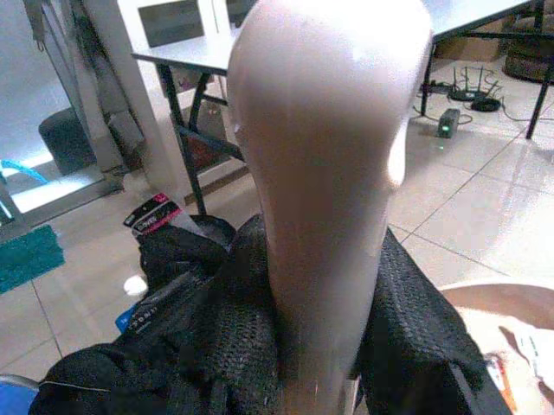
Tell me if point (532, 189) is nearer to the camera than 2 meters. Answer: yep
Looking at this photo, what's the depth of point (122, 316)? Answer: roughly 0.816 meters
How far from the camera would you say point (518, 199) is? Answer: roughly 1.234 meters
